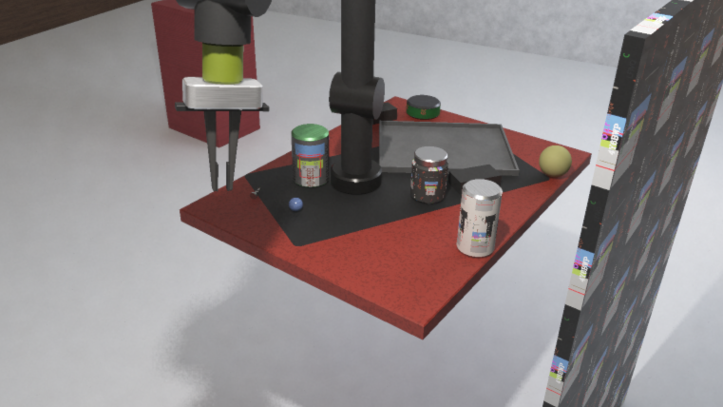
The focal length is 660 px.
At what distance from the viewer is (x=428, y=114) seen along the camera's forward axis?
63.53 inches

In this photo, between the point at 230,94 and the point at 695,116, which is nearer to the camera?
the point at 230,94

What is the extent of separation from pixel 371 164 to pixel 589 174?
5.801 feet

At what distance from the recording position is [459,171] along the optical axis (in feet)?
4.40

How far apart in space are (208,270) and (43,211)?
2.485 feet

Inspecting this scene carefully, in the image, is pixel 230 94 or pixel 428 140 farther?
pixel 428 140

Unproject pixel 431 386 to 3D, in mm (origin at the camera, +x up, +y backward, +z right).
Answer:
(-489, -1770, 188)

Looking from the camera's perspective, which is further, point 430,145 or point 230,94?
point 430,145

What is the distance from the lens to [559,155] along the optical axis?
134.1 centimetres

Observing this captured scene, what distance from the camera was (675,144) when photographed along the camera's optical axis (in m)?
1.01

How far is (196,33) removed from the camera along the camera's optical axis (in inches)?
28.34

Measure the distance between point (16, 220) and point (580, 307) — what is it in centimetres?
223.1

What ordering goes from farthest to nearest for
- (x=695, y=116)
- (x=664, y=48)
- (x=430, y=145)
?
(x=430, y=145) → (x=695, y=116) → (x=664, y=48)

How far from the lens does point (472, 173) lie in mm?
1335

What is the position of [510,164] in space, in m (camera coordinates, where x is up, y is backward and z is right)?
(0.083, -1.421, 0.323)

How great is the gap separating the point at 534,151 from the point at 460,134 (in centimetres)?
17.7

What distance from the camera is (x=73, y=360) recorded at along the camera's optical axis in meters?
1.84

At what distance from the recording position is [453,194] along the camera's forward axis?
4.314 feet

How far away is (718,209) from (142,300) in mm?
2165

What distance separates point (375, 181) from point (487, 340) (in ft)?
2.73

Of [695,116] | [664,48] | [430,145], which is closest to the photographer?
[664,48]

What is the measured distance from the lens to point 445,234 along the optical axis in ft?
3.91

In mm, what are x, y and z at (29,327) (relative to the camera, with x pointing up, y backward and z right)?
(-358, -1950, -956)
